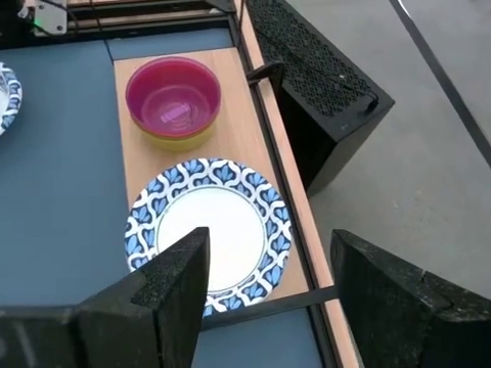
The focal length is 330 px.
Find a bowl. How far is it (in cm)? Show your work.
Location: (173, 86)
Endpoints: (173, 56), (173, 150)
Span in the image = 150 - 56 = 94 px
True span: about 12.7 cm
Distance = focal length * true span / span in the image = 330 * 12.7 / 94 = 44.6 cm
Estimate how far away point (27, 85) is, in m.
0.536
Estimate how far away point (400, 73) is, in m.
1.709
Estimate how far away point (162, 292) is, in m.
0.065
